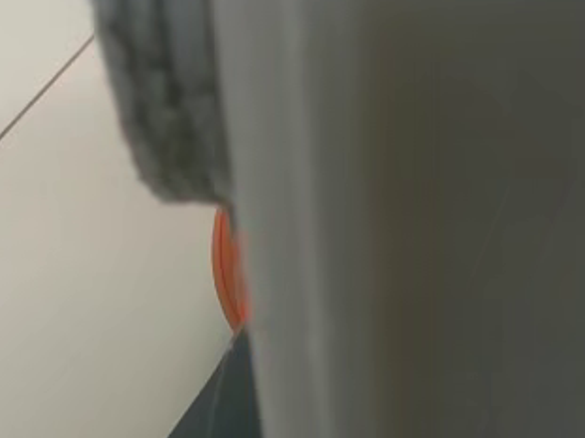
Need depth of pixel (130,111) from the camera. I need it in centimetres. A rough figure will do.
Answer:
5 cm
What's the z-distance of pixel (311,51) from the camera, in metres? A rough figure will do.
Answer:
0.05 m
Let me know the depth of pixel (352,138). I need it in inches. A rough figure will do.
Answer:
2 in
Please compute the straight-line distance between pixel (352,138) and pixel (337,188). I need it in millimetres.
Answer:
3 mm
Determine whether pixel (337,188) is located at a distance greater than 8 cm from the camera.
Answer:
no
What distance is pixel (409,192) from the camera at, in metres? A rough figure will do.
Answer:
0.05 m
